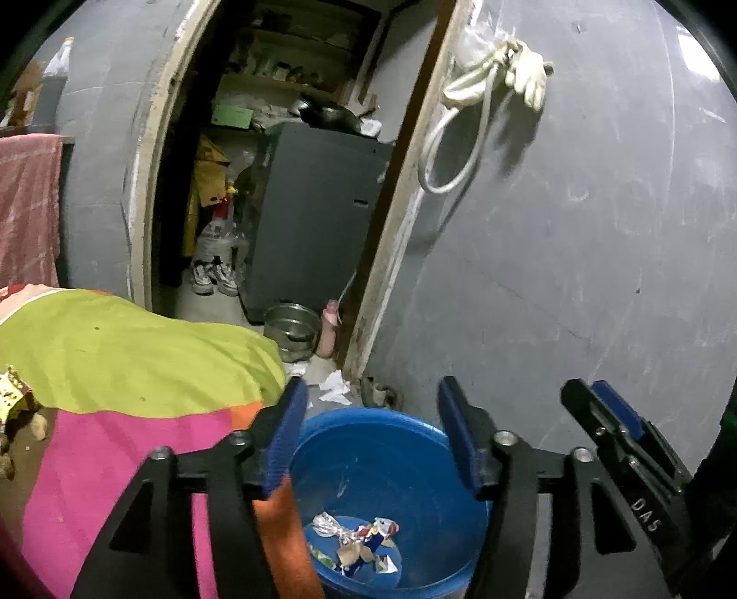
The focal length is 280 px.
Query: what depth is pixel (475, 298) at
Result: 692 mm.
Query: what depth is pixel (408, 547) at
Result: 374 mm.
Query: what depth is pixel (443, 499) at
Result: 357 mm.
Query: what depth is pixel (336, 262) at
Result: 1166 mm.
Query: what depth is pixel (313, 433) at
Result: 319 mm.
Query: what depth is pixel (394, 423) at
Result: 372 mm.
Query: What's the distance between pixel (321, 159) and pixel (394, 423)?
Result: 926 mm.
